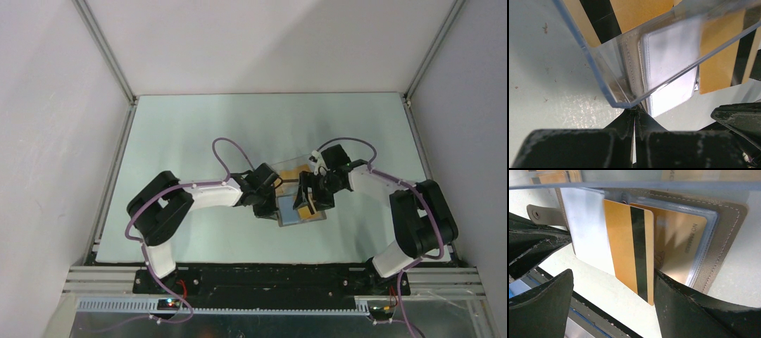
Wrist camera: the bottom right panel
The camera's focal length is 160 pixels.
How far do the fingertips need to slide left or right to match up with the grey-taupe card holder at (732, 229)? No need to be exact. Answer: Should be 0.08 m to the right.
